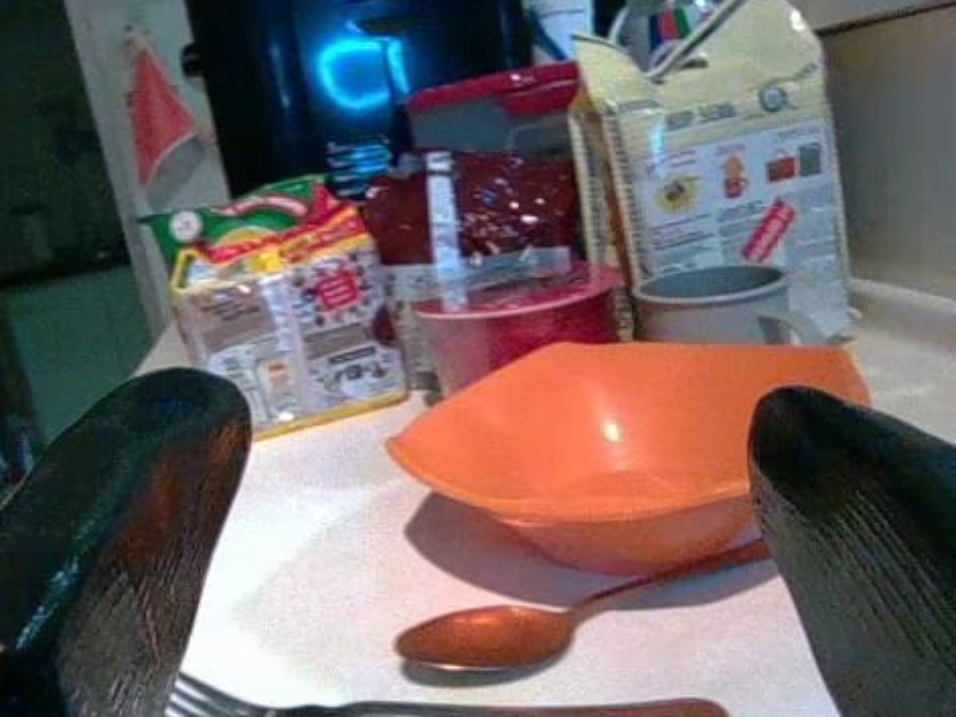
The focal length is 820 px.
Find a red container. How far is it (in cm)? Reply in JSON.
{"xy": [505, 323], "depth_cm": 46.2}
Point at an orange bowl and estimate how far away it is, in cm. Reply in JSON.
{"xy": [604, 450], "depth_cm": 41.2}
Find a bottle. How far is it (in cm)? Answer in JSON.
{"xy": [667, 5], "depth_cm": 56.4}
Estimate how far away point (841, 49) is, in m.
0.508
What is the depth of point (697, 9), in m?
0.554
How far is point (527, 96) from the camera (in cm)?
61.6
